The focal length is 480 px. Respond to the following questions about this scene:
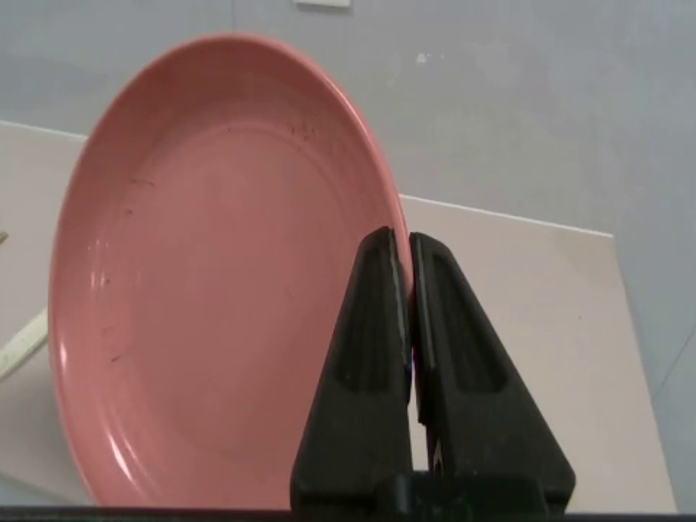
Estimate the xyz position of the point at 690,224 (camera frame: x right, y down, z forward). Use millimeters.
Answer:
(445, -48, 597)

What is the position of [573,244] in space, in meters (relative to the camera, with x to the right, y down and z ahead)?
(0.317, -0.024, 0.657)

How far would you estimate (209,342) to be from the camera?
193 mm

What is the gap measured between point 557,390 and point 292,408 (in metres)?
0.38

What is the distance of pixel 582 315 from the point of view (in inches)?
21.90

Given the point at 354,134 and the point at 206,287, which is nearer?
the point at 354,134

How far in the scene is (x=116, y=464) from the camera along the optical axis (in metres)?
0.20

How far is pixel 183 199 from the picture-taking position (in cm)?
19.8

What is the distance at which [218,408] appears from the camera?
0.19m

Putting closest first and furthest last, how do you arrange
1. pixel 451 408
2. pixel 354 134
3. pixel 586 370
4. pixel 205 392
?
pixel 451 408, pixel 354 134, pixel 205 392, pixel 586 370

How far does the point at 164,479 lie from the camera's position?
189 millimetres

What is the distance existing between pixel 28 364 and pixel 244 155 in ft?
1.39

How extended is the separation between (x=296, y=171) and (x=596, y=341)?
47.7 centimetres

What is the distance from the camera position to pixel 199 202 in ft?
0.64

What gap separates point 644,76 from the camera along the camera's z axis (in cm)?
53.8

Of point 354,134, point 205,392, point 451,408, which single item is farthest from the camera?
point 205,392

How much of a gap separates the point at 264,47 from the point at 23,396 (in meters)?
0.44

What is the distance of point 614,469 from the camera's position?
387 millimetres

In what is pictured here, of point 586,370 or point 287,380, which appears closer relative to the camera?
point 287,380

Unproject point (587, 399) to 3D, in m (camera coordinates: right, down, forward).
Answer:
(0.232, 0.134, 0.450)

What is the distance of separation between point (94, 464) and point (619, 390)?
0.46m

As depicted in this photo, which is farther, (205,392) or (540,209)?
(540,209)

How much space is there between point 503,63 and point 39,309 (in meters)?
0.62
